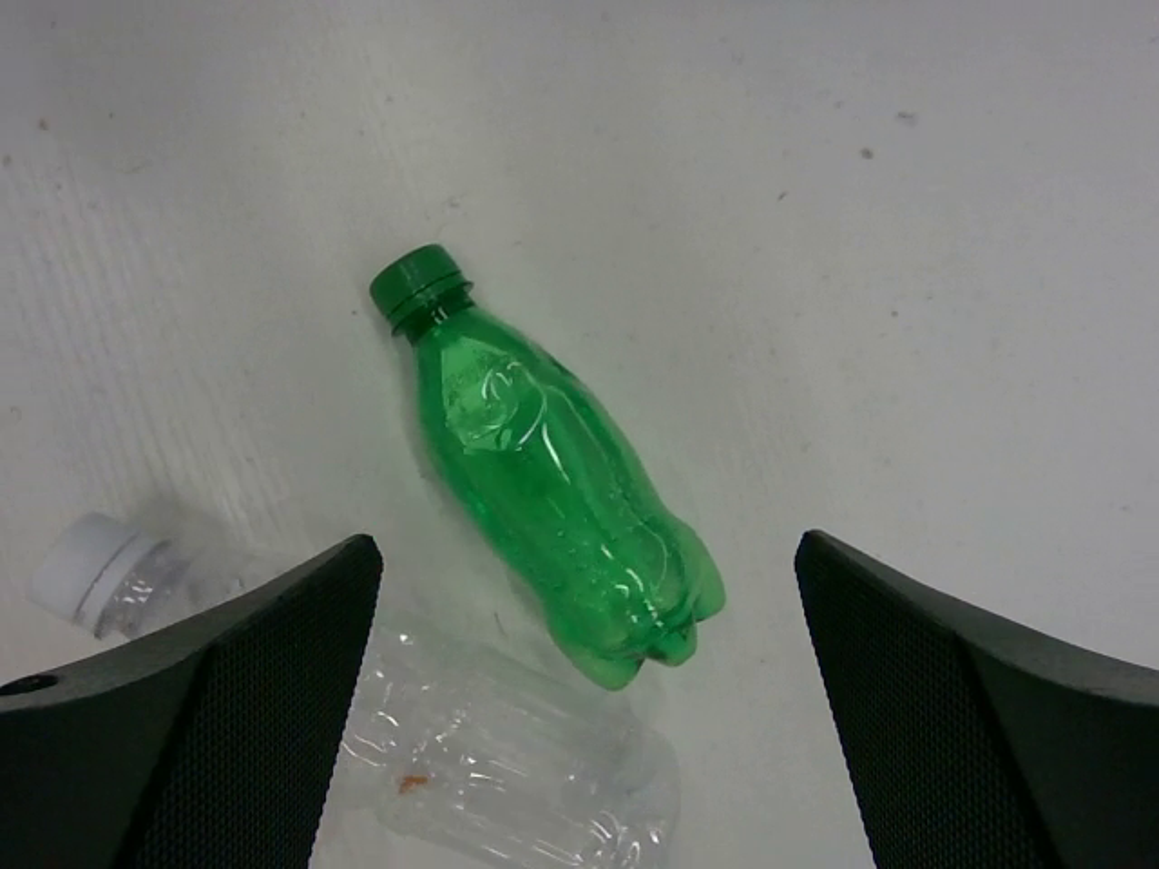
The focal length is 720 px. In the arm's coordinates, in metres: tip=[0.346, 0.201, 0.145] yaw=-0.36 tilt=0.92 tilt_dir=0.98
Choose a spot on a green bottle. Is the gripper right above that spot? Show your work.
Green bottle: at (553, 480)
Where the gripper would land: (517, 504)
Error right in the picture ~ 0.010 m
Error up in the picture ~ 0.007 m
Picture right, in the arm's axes = (cos(yaw), sin(yaw)) = (cos(-0.36), sin(-0.36)) = (0.936, -0.352)
Picture up, in the arm's axes = (-sin(yaw), cos(yaw)) = (0.352, 0.936)
Move = error right * picture right + error up * picture up = 0.010 * (0.936, -0.352) + 0.007 * (0.352, 0.936) = (0.012, 0.003) m
Goal = tip + move = (0.346, 0.201) + (0.012, 0.003) = (0.358, 0.204) m
Distance to move = sqrt(0.012**2 + 0.003**2) = 0.012 m
Lined up (within 0.02 m)? 0.012 < 0.02, so yes
